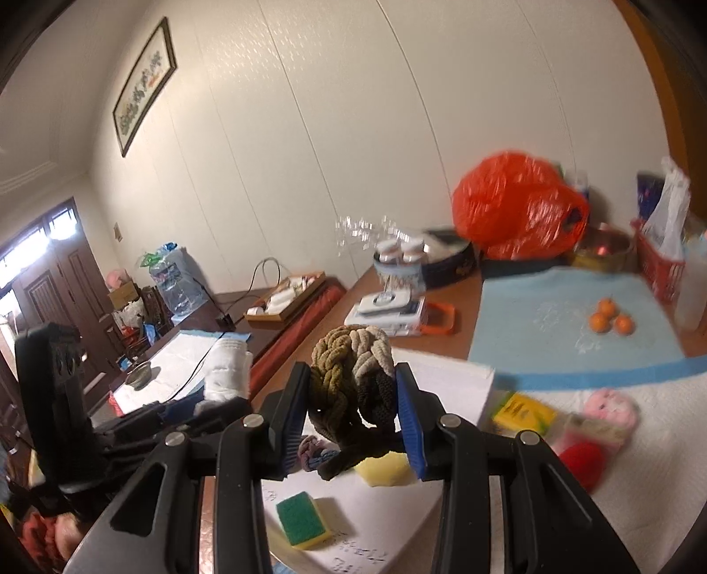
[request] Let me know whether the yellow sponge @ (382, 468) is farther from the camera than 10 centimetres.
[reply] yep
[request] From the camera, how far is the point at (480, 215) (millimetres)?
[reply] 473
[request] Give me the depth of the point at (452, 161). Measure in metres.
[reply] 0.644
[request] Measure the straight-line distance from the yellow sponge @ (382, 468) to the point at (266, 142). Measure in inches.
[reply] 40.6
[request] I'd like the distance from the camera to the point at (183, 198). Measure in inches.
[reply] 49.0
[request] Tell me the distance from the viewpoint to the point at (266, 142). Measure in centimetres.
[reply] 85.5
